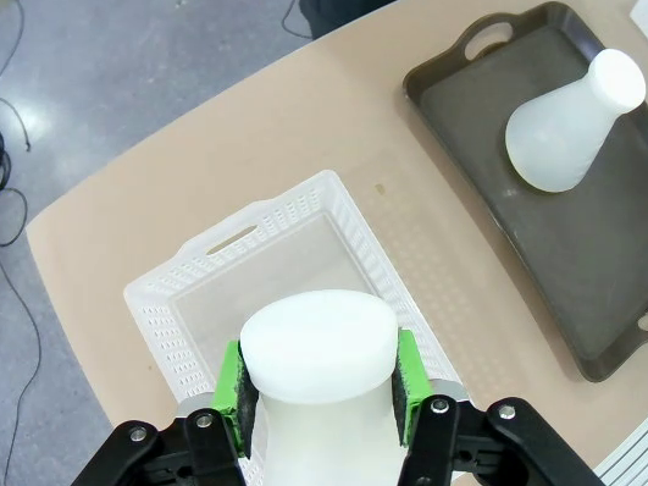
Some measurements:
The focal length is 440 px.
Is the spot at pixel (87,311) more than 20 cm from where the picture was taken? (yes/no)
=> Yes
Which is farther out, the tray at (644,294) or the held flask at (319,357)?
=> The tray
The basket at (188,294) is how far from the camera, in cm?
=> 42.4 cm
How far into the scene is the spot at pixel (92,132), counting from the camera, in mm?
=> 1347 mm
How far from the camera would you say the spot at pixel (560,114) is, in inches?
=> 13.5 in
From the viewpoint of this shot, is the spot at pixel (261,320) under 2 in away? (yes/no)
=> No
